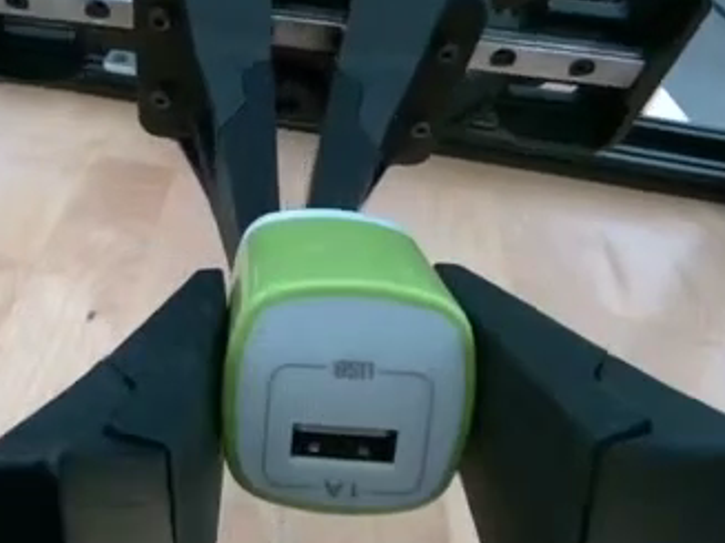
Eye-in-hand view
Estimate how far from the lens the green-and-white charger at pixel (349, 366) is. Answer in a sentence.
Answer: The green-and-white charger at pixel (349, 366) sits about 8.0 cm away.
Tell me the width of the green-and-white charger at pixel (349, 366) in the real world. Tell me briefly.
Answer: 2.8 cm wide.
